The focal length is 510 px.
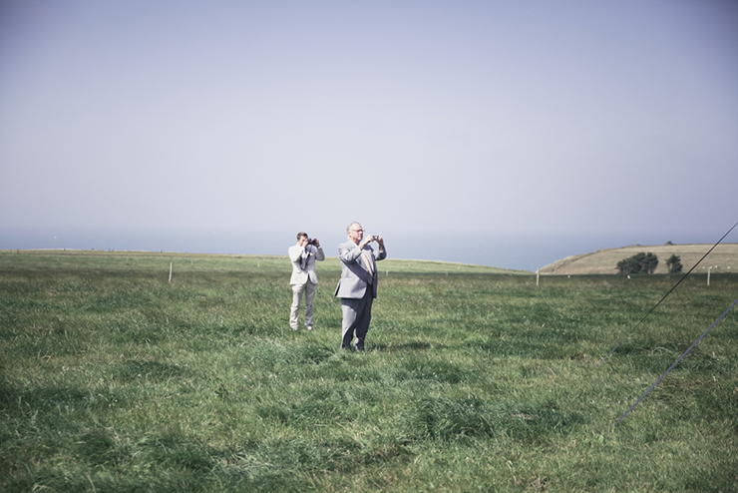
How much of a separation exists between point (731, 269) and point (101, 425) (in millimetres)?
59008

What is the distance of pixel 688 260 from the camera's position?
75.7 meters

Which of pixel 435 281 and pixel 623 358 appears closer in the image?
pixel 623 358

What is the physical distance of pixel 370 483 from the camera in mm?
4488

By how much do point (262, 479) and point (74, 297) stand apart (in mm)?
14869

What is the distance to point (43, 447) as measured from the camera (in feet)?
16.3

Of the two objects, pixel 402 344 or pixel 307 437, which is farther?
pixel 402 344

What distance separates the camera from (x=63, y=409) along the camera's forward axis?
6125 mm

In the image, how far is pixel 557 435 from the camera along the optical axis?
17.9 ft

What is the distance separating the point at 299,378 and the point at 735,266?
58.0m

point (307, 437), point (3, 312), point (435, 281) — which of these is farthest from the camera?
point (435, 281)

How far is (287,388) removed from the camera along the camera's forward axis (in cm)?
704

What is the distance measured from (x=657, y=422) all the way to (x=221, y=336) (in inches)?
329

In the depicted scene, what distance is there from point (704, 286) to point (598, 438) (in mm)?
25891

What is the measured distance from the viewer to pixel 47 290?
18.2m

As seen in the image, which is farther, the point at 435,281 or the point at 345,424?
the point at 435,281

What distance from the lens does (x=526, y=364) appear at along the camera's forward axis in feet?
28.7

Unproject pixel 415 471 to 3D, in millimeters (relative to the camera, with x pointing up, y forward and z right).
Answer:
(-2072, 4684, 427)

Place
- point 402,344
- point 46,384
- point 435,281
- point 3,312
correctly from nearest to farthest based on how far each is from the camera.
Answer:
1. point 46,384
2. point 402,344
3. point 3,312
4. point 435,281

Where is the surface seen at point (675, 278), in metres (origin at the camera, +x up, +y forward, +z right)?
(-2.27, 35.59, 21.47)

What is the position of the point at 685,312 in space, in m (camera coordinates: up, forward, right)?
(-2.03, 15.54, 9.68)

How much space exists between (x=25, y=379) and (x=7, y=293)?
12205 millimetres

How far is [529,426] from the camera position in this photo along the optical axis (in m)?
5.63
